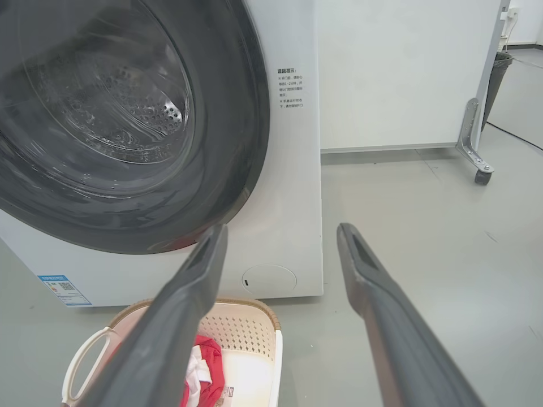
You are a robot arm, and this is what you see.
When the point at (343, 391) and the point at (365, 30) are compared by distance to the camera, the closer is the point at (343, 391).
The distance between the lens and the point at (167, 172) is 454 millimetres.
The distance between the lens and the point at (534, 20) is 2286 millimetres.
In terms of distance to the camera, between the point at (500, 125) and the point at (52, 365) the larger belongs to the point at (500, 125).
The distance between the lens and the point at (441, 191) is 889 millimetres.
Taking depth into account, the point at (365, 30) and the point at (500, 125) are 940 millimetres apart.
